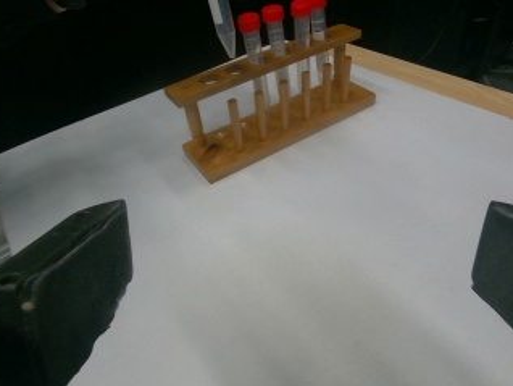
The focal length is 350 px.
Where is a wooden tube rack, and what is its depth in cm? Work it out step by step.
Location: (225, 149)
Edges: (191, 133), (348, 75)
Span in the image = sqrt((348 - 191)^2 + (133 - 75)^2) = 167 px
Physical span: about 19.7 cm
Depth = focal length * physical span / span in the image = 350 * 19.7 / 167 = 41.3 cm
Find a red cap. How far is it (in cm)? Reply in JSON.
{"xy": [247, 20], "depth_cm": 33.4}
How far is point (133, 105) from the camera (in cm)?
51.0
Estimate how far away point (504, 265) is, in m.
0.08
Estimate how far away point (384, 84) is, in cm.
48.1
